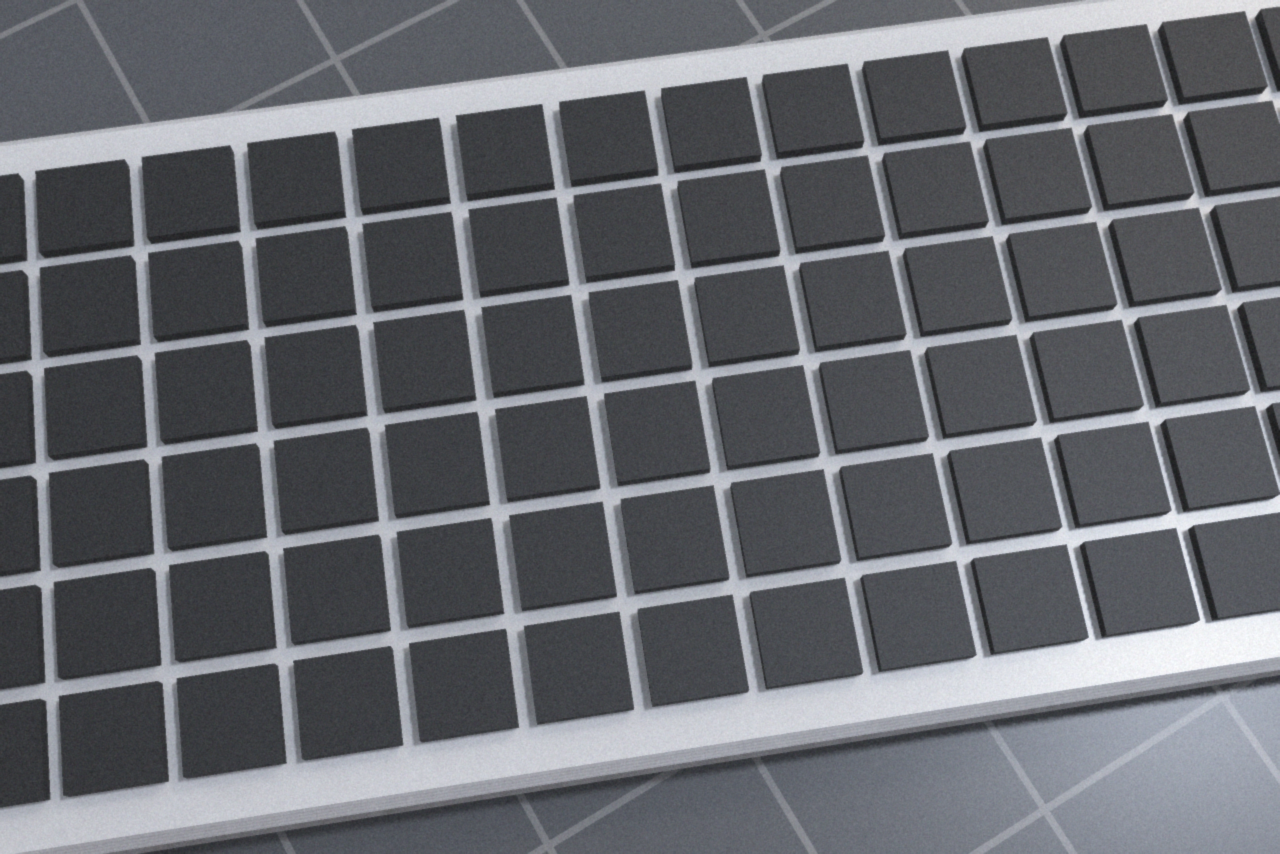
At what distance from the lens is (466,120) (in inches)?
11.34

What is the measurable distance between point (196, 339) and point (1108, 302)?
16.1 cm

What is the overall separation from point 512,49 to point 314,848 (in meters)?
0.155

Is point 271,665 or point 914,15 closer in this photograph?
point 271,665

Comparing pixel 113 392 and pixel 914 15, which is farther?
pixel 914 15

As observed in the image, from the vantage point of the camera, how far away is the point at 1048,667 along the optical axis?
0.861 feet

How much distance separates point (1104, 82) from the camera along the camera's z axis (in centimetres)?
29.2

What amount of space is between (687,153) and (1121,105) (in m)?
0.081

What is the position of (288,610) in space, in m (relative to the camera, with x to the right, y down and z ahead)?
(-0.059, 0.031, 0.264)

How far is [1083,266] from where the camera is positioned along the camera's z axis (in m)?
0.281

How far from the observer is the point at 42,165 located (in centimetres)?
28.8

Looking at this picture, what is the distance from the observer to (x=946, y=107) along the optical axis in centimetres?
29.0

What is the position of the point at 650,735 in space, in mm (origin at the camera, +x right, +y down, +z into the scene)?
(2, 50, 258)

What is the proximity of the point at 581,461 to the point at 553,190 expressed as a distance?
5.3 cm

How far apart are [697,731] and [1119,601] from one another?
73mm

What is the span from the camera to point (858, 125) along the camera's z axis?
0.947ft

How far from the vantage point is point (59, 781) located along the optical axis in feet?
0.837

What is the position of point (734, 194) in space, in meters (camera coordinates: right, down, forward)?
(0.017, -0.042, 0.284)

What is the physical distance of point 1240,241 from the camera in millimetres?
283

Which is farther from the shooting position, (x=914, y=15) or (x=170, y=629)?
(x=914, y=15)

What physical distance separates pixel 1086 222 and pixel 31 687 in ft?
0.655
